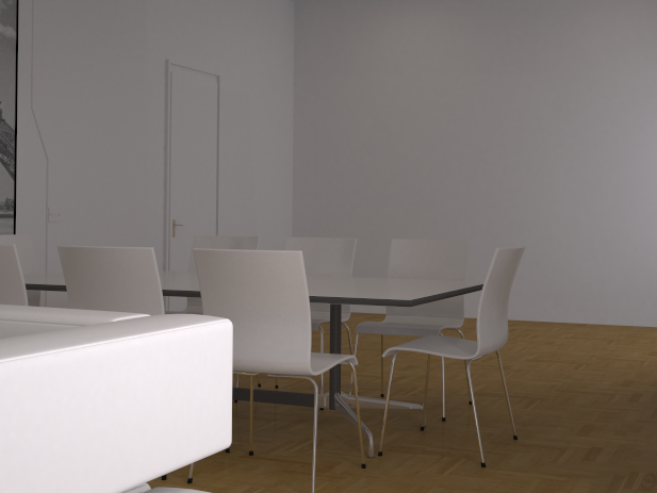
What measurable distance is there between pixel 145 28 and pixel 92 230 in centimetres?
181

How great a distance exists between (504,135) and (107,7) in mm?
4230

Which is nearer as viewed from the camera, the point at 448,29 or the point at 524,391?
the point at 524,391

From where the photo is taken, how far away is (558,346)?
7.70 metres

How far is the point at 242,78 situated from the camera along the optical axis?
31.9 ft

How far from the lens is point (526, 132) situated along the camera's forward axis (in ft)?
31.5

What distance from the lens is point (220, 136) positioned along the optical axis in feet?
30.9

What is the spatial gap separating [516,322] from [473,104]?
2.32m

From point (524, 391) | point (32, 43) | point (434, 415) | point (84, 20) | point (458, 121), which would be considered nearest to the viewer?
point (434, 415)

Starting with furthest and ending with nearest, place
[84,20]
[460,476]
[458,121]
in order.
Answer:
[458,121] > [84,20] > [460,476]

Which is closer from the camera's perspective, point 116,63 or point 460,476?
point 460,476

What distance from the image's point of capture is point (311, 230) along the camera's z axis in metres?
10.7

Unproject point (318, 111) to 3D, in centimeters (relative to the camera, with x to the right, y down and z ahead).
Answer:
(-11, -152, 1062)

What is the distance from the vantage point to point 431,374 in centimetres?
636

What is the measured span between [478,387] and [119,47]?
4050mm

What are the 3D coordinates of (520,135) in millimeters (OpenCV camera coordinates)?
(1983, -1146, 9622)

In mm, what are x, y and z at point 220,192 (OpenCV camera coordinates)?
(-1058, -540, 9434)

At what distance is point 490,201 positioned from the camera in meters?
9.78

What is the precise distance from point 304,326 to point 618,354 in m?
4.39

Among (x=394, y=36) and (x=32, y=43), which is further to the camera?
(x=394, y=36)

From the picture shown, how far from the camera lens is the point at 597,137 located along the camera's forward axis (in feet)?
30.4

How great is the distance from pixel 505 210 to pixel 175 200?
11.1ft

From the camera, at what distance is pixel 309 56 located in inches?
419
